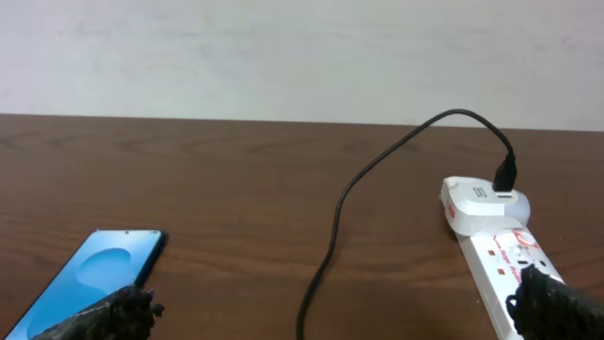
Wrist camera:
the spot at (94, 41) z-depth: 0.594 m
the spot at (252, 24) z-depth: 0.554 m
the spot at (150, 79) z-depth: 0.615 m
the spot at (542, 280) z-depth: 0.080 m
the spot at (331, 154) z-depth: 0.519 m
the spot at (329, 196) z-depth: 0.431 m
